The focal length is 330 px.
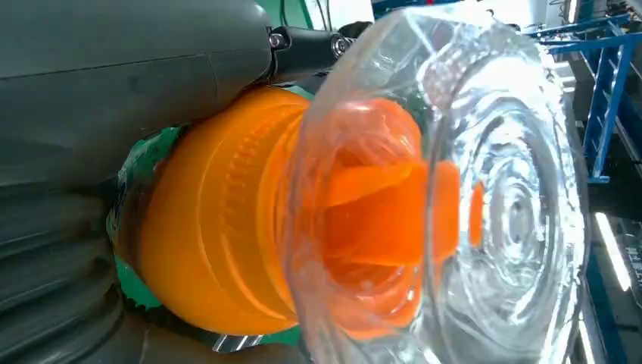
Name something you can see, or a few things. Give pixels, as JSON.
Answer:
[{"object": "orange bottle", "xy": [219, 220]}, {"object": "clear cap", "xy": [462, 197]}]

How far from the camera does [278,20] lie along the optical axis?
0.640 meters
